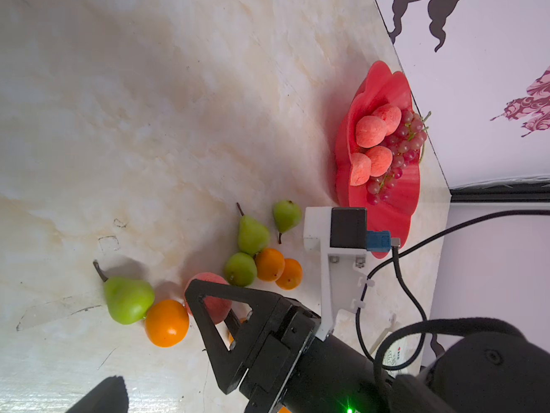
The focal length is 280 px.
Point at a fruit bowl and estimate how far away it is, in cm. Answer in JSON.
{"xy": [384, 87], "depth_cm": 40.6}
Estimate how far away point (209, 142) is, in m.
0.253
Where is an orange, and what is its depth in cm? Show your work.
Pixel: (167, 316)
Endpoints: (156, 304), (177, 342)
Size in the image = √((177 - 156)² + (342 - 304)²) = 43 px
Physical size ≈ 3.1 cm
Distance from the camera = focal length × physical size / size in the image = 280 × 3.1 / 43 = 20.2 cm
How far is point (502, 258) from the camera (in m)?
0.756
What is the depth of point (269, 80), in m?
0.299
